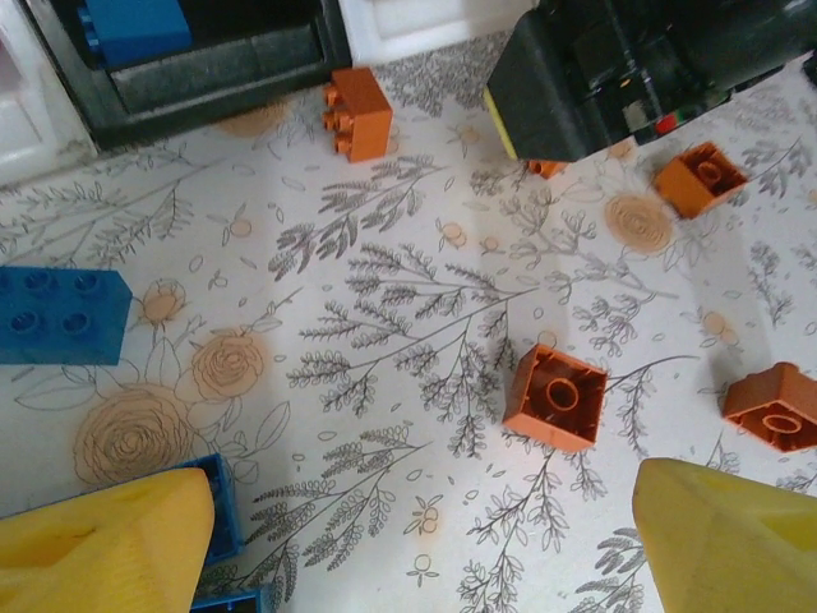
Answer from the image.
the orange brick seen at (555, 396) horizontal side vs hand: Right.
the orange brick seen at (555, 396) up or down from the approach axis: Down.
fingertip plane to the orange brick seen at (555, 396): 0.096 m.
